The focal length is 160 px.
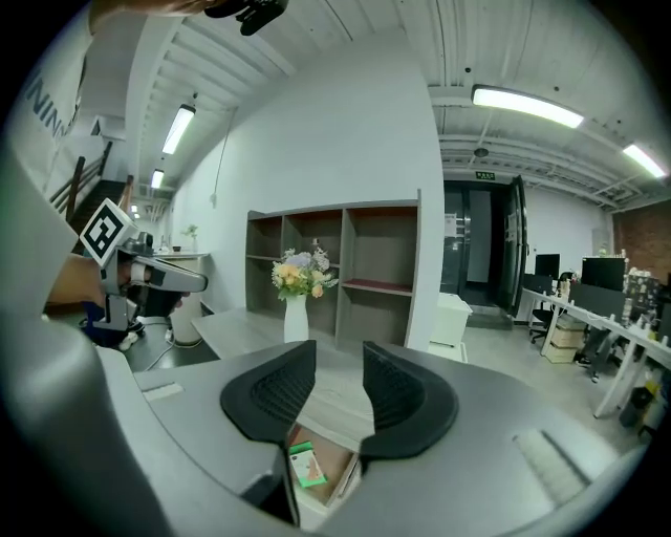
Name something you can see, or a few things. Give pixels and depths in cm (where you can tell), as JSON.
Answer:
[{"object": "dark doorway", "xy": [477, 242], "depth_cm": 253.6}, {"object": "long strip light", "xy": [528, 106]}, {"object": "plain white wall", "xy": [325, 137], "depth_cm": 71.0}]

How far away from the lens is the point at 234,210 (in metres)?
1.14

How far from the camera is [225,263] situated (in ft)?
4.06

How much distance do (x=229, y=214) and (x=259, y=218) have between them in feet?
2.27

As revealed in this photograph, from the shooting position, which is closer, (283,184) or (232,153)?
(283,184)

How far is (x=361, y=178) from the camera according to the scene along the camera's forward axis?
63.7 centimetres

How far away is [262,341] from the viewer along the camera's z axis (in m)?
0.58

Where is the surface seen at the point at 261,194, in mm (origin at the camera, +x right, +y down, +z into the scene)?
(-509, -475, 951)

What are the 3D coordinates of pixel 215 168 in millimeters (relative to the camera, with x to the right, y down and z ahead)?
(-1407, -1119, 1387)

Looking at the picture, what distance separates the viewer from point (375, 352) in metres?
0.10

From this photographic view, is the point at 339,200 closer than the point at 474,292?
Yes

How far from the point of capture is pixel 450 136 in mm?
1466

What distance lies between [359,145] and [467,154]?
2464 millimetres

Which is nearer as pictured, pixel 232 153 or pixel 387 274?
pixel 387 274

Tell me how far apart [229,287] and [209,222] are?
2.651ft

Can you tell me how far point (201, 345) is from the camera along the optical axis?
1020 millimetres

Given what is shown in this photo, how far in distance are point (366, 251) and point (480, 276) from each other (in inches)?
132.48

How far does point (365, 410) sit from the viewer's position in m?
0.30
